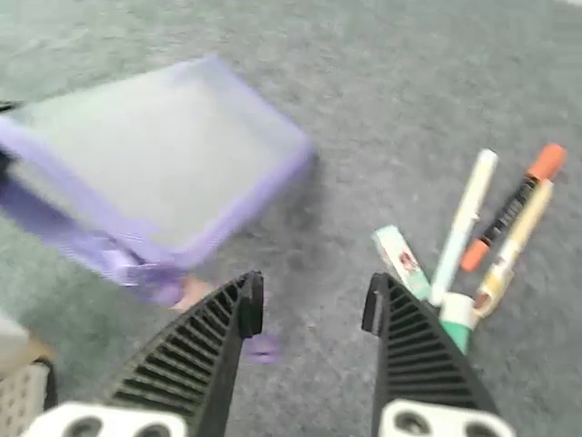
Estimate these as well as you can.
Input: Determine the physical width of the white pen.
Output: roughly 1.6 centimetres
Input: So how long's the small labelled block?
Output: roughly 6.3 centimetres
